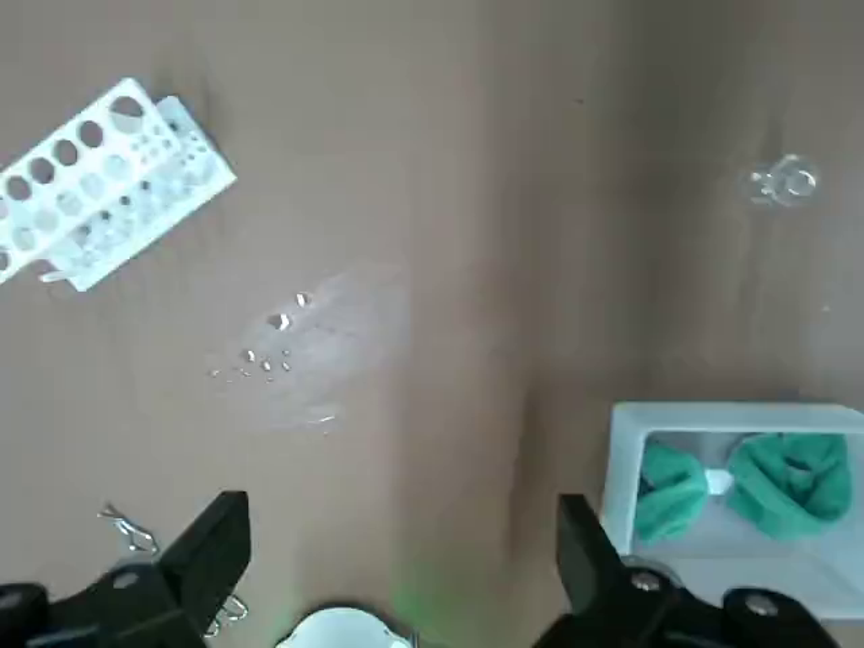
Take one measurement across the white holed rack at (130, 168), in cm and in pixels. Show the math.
Physical size ≈ 14.6 cm
Opposite edges: (49, 137), (135, 252)
Size in the image = √((135 - 49)² + (252 - 137)²) = 144 px
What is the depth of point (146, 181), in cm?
53.6
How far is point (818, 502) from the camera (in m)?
0.63
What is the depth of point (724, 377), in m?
0.64
